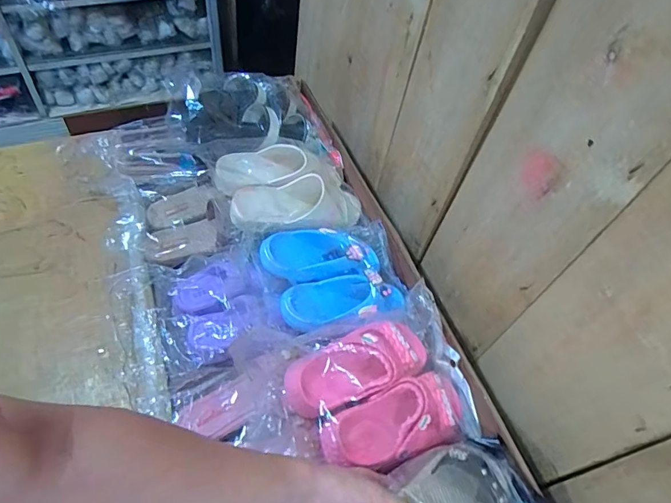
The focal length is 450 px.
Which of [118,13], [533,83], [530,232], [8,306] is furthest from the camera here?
[118,13]

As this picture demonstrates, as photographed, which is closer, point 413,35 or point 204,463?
point 204,463

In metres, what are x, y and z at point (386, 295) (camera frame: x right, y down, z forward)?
(0.077, 0.067, 0.711)

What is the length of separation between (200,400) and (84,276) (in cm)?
29.9

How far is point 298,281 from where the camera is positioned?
0.718 metres

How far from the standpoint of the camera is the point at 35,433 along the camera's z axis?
299 mm

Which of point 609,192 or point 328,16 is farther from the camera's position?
point 328,16

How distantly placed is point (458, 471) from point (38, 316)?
645mm

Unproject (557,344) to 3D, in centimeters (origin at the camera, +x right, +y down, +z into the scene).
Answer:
(29.2, 12.2, 62.5)

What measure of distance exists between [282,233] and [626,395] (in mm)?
494

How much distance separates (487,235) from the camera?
69.6 centimetres

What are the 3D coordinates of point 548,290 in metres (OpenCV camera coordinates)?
(0.278, 0.050, 0.616)

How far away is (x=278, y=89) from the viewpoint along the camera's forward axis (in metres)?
0.955

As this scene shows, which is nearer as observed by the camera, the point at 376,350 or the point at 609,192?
the point at 609,192

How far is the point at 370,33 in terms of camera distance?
86.6cm

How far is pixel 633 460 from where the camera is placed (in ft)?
1.813

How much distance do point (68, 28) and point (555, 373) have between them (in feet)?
5.750

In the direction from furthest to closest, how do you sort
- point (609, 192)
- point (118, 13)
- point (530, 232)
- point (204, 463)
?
point (118, 13), point (530, 232), point (609, 192), point (204, 463)

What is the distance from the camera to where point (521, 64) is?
0.580m

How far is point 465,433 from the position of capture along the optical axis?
65.0 cm

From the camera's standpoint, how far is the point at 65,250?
0.747 metres

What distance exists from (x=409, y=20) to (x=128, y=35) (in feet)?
4.253

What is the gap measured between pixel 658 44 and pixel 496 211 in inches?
11.10
